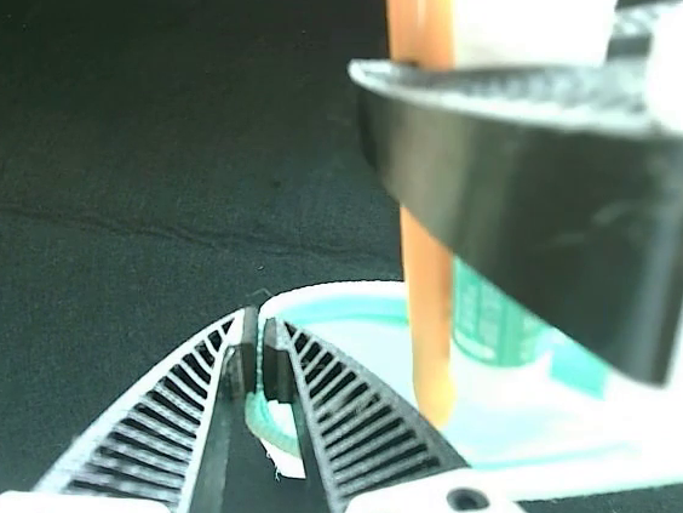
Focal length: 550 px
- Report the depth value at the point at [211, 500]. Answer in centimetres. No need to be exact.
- Its depth is about 10 cm.
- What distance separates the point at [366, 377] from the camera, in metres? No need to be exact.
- About 0.11 m from the camera.
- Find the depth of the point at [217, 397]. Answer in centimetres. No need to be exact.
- The depth is 11 cm.
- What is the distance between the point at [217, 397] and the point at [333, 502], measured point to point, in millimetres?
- About 37 mm apart.
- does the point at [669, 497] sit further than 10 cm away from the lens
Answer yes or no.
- yes
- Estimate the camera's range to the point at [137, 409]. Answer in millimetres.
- The depth is 101 mm.
